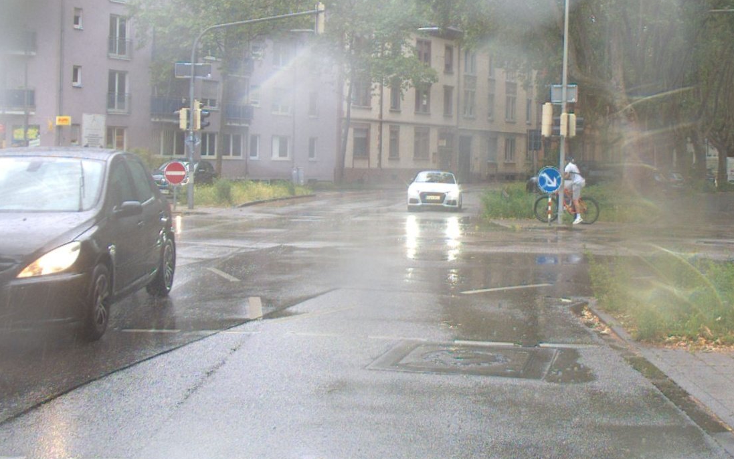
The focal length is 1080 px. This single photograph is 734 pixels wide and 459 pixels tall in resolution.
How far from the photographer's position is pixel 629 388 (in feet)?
24.3

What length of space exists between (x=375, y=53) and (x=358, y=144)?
376 inches

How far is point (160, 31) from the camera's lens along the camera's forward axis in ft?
168

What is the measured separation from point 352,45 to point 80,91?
18.2 metres

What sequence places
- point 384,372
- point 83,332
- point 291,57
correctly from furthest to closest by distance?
point 291,57
point 83,332
point 384,372

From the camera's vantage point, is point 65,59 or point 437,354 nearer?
point 437,354

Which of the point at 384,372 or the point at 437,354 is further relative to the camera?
the point at 437,354

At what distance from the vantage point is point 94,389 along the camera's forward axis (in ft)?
28.2

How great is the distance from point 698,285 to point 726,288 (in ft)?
2.55

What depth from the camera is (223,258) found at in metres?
30.3

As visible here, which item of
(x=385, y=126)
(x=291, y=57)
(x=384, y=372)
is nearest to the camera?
(x=384, y=372)

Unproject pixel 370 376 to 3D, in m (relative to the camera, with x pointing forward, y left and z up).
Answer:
(7.60, -0.03, -0.97)

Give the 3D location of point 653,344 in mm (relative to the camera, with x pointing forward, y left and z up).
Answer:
(9141, -2433, -929)

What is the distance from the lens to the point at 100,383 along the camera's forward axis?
23.7 ft

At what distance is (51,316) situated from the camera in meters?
8.64

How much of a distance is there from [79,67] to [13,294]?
157ft

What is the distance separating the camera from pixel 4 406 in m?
8.55

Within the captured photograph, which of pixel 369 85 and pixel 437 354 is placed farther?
pixel 369 85

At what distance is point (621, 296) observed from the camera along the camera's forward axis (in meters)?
11.2

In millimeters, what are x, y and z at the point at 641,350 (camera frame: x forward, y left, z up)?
(8781, -2241, -943)

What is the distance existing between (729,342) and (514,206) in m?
23.4

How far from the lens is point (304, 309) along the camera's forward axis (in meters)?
10.6

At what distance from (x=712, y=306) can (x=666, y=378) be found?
8.38ft
